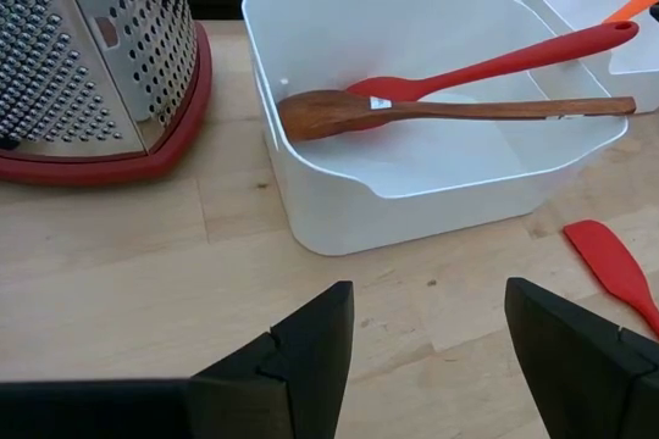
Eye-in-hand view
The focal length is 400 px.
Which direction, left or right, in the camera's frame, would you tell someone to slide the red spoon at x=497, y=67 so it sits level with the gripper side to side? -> Left.
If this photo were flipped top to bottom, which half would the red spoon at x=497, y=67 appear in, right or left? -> Right.
